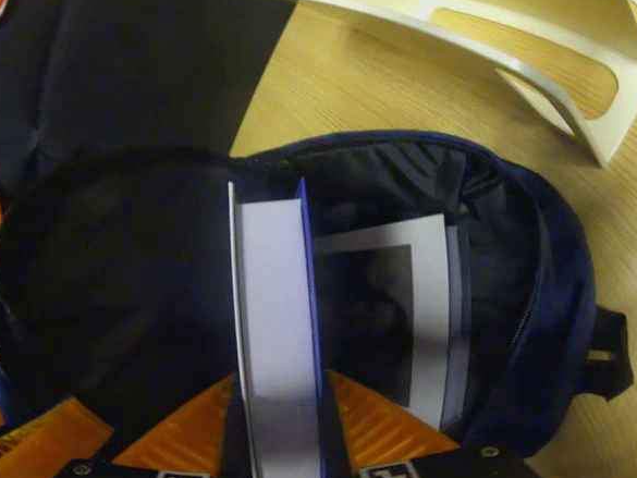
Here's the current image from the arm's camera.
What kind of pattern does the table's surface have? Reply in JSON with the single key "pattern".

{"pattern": "wood grain"}

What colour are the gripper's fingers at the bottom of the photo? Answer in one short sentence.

The gripper's fingers are orange.

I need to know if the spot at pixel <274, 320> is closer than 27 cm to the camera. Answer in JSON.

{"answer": true}

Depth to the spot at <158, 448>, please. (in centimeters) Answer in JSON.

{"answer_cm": 8.1}

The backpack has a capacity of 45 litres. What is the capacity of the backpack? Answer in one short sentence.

The backpack has a capacity of 45 litres.

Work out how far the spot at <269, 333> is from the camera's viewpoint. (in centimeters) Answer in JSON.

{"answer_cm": 13.3}

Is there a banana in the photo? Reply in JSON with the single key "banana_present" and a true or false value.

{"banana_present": false}

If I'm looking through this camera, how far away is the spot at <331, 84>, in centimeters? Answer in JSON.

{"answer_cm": 36.7}

